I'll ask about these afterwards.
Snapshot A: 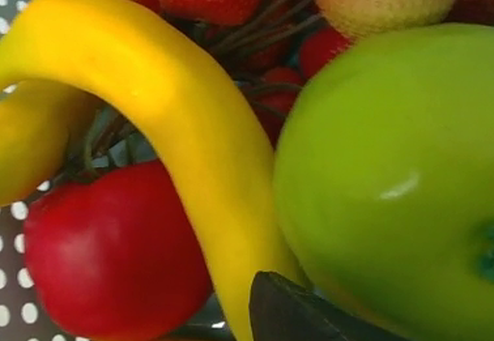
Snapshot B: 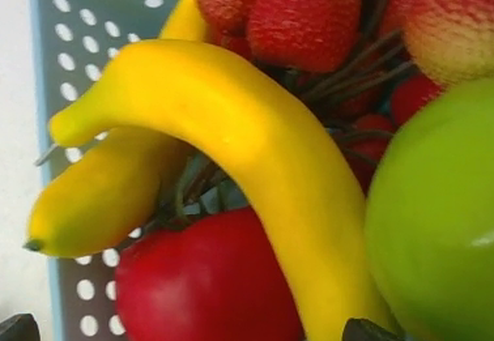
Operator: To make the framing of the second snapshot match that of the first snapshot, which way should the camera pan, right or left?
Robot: right
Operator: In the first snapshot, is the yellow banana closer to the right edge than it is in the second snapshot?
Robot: no
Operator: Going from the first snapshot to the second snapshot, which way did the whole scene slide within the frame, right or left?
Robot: right
